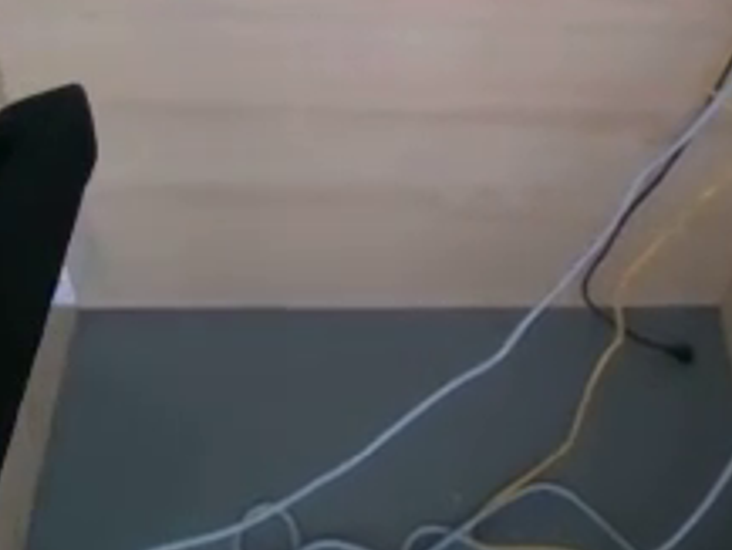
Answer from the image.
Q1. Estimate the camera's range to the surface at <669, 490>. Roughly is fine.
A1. ~114 cm

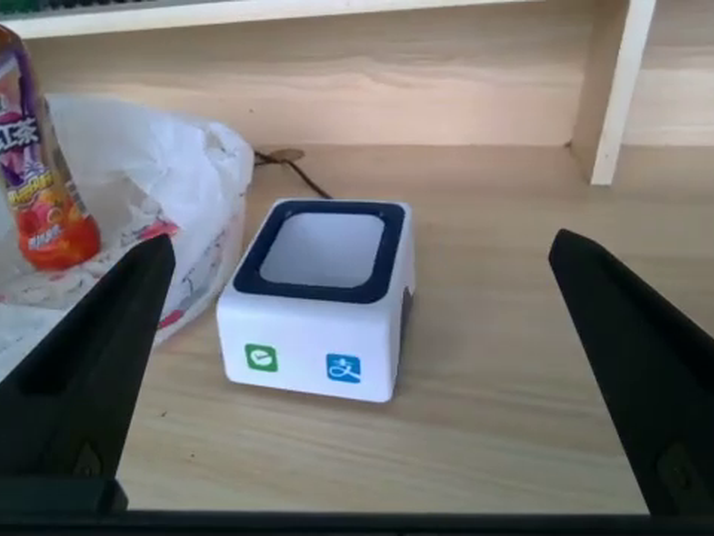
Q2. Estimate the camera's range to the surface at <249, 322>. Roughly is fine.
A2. ~25 cm

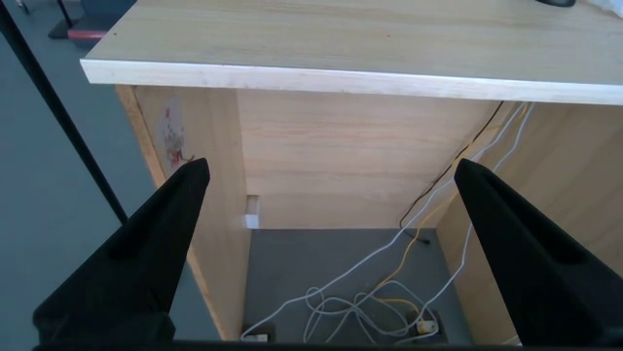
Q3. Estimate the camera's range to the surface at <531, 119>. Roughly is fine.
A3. ~80 cm

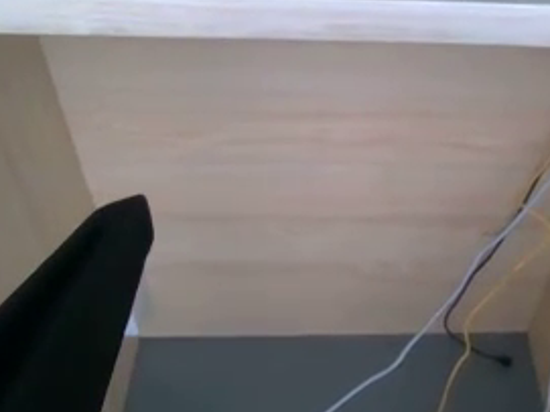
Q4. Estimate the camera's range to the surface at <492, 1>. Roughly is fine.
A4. ~26 cm

